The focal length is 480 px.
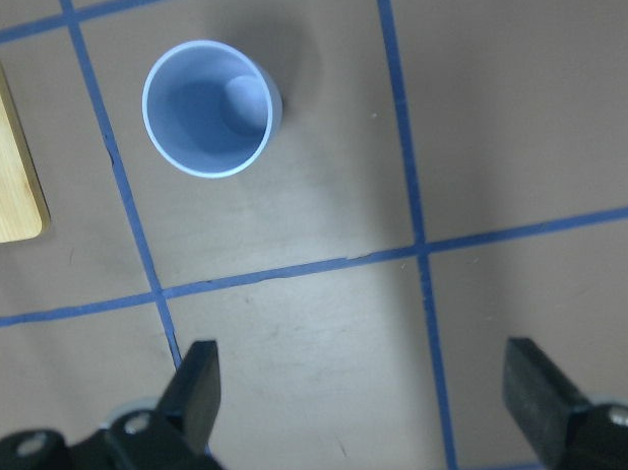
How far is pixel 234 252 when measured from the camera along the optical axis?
0.42 meters

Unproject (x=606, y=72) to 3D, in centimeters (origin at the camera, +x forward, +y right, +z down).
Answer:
(34.7, 21.8, -12.2)

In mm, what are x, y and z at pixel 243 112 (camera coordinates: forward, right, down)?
(383, -57, -99)

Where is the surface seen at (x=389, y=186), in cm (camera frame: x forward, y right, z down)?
(38.7, 6.2, -4.0)

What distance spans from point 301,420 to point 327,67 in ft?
1.06

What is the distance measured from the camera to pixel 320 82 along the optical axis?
0.37 metres

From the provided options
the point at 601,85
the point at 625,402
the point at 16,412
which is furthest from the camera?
the point at 16,412

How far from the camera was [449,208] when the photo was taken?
38.8 cm

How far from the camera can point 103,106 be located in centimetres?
39.0

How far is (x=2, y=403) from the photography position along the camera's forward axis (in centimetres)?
48.6

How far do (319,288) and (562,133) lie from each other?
0.23 metres

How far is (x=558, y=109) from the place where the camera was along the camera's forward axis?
1.174 ft

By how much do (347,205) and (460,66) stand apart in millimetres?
139

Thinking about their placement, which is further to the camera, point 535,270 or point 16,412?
point 16,412

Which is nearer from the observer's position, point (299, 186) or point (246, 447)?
point (299, 186)

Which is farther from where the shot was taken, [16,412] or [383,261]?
[16,412]

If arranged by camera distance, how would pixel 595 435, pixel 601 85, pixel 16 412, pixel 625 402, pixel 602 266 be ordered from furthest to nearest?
1. pixel 16 412
2. pixel 625 402
3. pixel 602 266
4. pixel 601 85
5. pixel 595 435

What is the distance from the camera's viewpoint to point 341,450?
46.6 centimetres

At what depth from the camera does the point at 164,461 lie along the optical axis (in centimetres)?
8.2

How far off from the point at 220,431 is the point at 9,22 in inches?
15.84

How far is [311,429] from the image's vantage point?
46.2 centimetres

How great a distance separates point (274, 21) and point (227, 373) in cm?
31.1

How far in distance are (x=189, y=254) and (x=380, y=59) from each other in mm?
228
